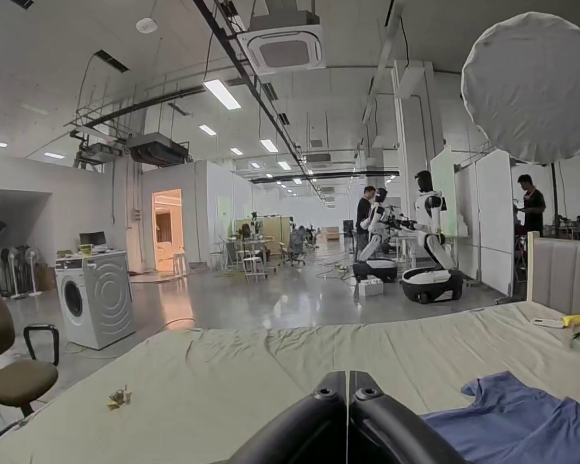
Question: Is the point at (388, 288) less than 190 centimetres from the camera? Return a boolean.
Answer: False

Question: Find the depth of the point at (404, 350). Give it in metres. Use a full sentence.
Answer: The camera is separated from the point at (404, 350) by 0.865 metres.

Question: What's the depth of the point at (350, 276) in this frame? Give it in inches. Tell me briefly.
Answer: The depth of the point at (350, 276) is 196.9 inches.

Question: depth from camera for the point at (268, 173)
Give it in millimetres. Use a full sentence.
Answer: The distance from the camera to the point at (268, 173) is 8450 millimetres.

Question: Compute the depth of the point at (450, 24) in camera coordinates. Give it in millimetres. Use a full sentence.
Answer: From the lens, the point at (450, 24) is about 3958 millimetres away.

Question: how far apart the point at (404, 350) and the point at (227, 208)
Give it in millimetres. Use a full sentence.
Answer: The segment joining the point at (404, 350) and the point at (227, 208) has a length of 7685 millimetres.

